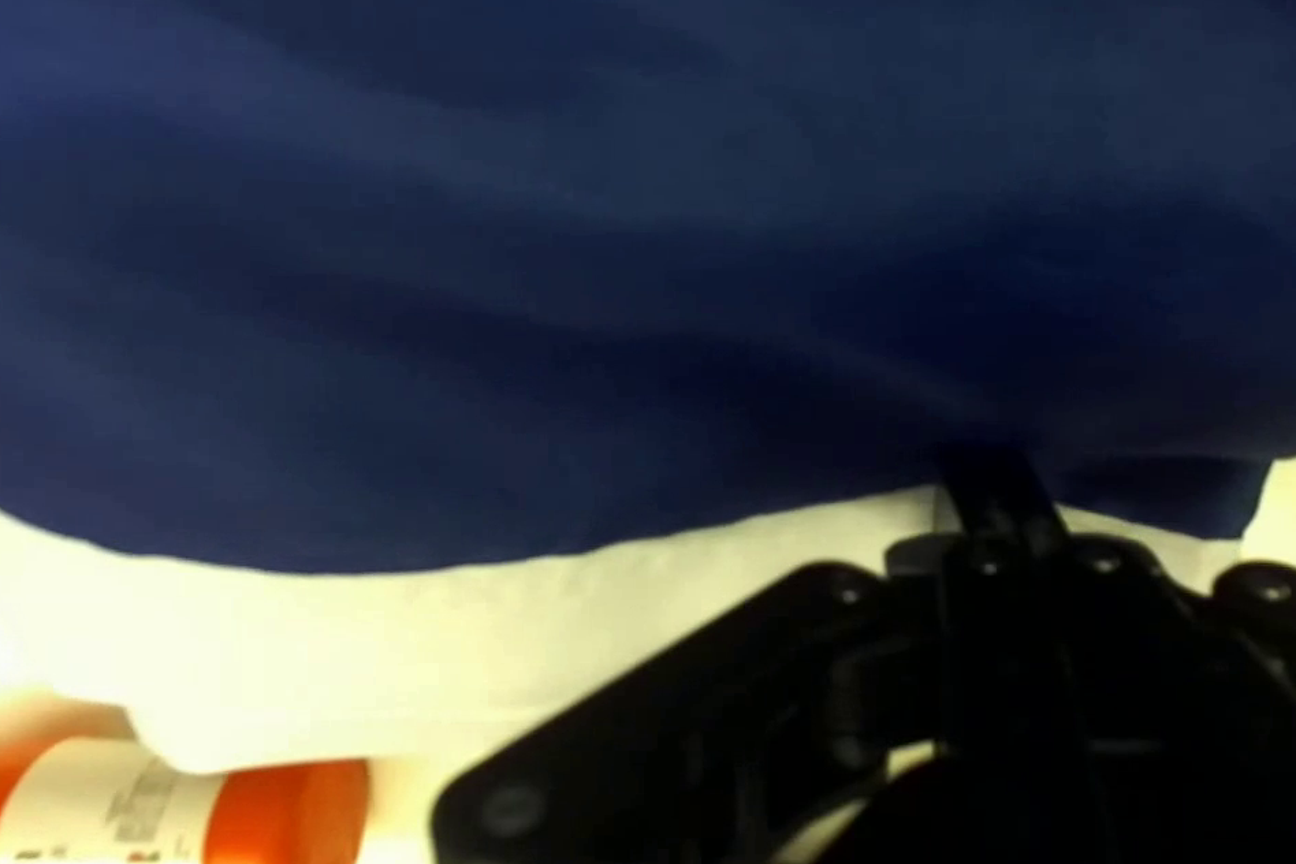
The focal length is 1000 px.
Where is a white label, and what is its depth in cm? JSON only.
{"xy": [105, 818], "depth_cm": 17.5}
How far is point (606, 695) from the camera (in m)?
0.10
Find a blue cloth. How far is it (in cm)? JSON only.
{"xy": [640, 175], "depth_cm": 14.4}
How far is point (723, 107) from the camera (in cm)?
14.1
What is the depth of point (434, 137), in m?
0.14
